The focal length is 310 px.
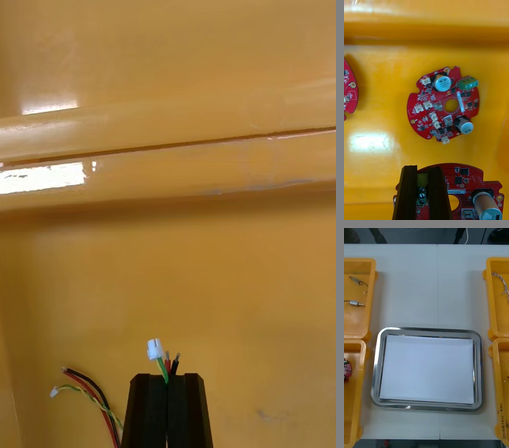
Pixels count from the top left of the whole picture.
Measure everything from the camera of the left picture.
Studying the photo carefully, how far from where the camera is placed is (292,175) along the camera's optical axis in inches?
3.82

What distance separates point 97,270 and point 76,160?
0.282 feet

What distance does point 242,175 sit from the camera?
9.9cm

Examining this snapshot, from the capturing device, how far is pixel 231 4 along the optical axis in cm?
15.3

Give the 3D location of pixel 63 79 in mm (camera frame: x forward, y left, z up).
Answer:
(168, 56, 78)

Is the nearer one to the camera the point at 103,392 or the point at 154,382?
the point at 154,382

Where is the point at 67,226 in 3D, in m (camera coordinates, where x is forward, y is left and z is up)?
(0.176, 0.057, -0.001)

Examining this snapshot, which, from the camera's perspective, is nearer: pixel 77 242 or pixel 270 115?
pixel 270 115

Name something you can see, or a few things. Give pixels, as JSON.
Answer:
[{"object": "cable", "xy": [161, 357]}]

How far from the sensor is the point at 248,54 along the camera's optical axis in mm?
154

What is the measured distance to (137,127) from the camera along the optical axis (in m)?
0.10

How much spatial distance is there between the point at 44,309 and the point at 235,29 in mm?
185

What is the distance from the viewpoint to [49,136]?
107mm

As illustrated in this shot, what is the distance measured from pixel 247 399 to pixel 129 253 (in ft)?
0.35

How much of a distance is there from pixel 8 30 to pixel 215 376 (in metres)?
0.22

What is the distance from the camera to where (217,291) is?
169mm

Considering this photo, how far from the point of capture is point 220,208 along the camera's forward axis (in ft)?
0.54

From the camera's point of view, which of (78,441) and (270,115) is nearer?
(270,115)
